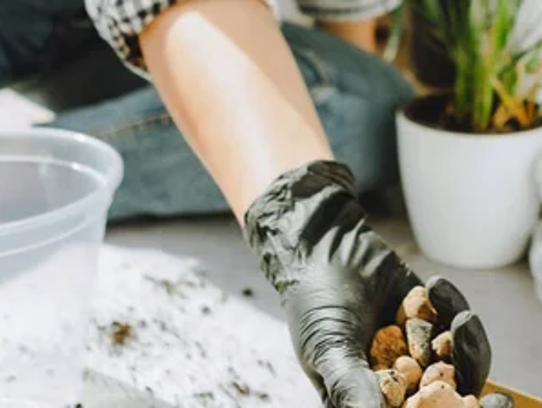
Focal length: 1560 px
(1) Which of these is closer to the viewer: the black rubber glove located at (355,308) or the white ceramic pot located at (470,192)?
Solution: the black rubber glove
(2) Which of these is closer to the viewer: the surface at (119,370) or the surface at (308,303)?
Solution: the surface at (308,303)
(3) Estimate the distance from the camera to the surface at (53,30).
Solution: 121.6 cm
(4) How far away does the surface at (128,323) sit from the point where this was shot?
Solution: 111.6 cm
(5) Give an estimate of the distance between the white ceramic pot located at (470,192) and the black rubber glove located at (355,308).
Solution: 31.7 cm
